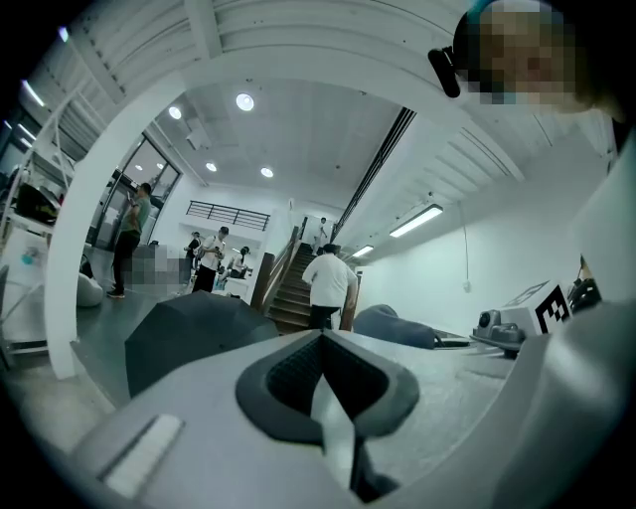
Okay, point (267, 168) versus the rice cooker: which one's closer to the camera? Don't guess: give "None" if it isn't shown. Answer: None
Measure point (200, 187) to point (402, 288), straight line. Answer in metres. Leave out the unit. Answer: 10.10
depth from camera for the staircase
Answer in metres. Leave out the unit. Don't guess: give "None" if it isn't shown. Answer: 3.31
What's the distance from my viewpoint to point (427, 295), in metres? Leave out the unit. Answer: 2.19
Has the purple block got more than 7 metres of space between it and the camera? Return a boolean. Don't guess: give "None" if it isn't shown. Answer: None
